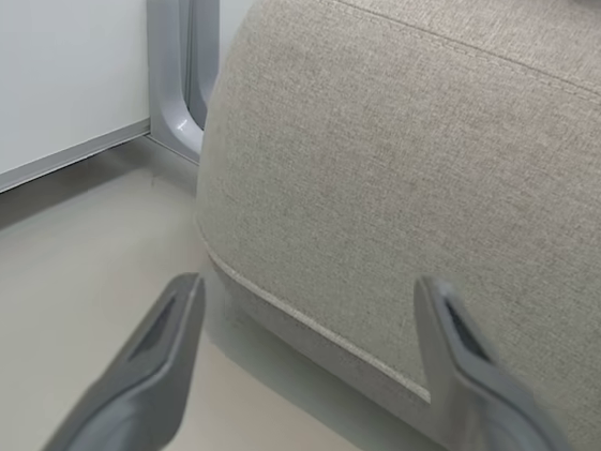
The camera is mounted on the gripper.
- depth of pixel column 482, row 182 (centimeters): 27
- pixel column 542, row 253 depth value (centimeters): 27
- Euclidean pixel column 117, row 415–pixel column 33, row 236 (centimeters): 56
